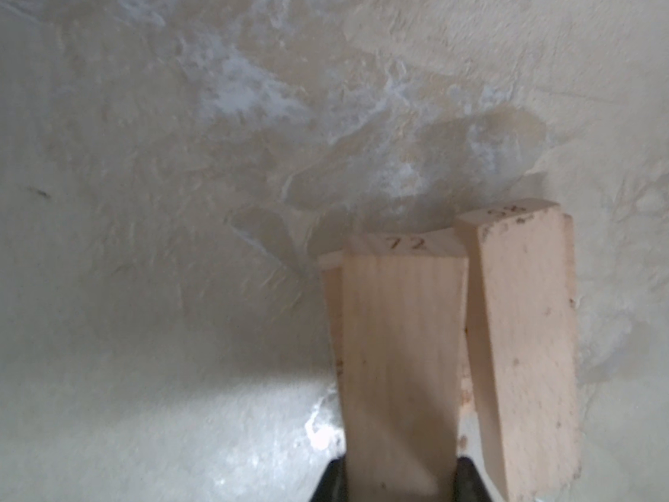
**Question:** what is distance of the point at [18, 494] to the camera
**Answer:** From where the picture was taken, the point at [18, 494] is about 12.1 centimetres away.

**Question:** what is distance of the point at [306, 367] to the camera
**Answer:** From where the picture was taken, the point at [306, 367] is about 12.3 centimetres away.

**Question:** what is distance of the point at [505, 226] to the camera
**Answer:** From where the picture was taken, the point at [505, 226] is about 9.1 centimetres away.

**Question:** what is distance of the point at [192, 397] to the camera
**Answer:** From where the picture was taken, the point at [192, 397] is about 12.1 centimetres away.

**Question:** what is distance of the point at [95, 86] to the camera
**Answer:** From where the picture was taken, the point at [95, 86] is about 10.2 centimetres away.

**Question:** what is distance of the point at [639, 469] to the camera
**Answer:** From where the picture was taken, the point at [639, 469] is about 15.1 centimetres away.

